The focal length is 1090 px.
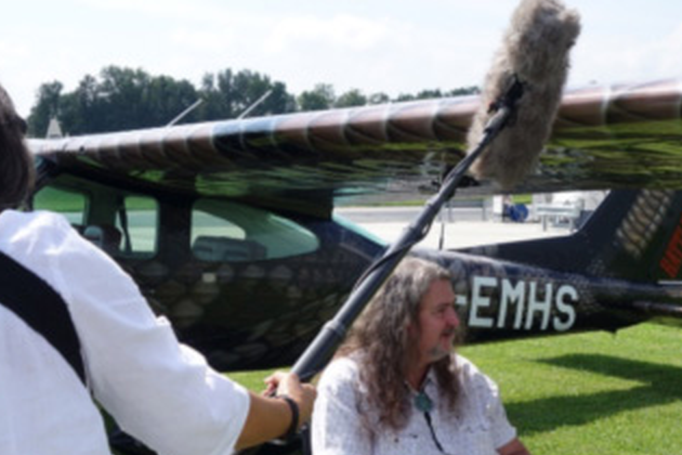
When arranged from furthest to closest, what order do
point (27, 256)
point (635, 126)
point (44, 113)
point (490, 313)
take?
point (44, 113) > point (490, 313) > point (635, 126) > point (27, 256)

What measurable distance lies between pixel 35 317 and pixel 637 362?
994cm

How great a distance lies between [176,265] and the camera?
745 centimetres

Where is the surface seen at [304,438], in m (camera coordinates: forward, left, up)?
(4.45, 0.15, -0.87)

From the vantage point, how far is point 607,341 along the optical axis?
1234 cm

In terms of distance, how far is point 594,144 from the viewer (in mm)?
5151

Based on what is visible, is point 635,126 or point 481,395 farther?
point 635,126

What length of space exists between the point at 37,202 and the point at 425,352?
4.62 metres

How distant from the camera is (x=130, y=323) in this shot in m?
1.46

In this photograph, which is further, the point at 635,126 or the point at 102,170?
the point at 102,170

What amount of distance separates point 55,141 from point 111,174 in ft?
1.60

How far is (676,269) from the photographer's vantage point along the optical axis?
10313mm

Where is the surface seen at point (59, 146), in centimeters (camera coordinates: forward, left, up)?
(760, 186, 53)

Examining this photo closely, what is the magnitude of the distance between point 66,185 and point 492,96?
5.12 m

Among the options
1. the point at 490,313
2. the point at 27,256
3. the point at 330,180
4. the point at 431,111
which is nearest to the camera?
the point at 27,256

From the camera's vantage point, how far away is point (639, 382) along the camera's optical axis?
959 centimetres

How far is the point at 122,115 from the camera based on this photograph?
49564 millimetres

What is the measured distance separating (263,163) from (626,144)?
2.55 metres

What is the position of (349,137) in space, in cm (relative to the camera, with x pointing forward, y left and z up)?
(611, -6, 49)

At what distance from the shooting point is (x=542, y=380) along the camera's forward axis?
390 inches

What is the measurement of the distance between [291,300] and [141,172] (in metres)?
1.34

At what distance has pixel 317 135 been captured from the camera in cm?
625

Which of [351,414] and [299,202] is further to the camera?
[299,202]
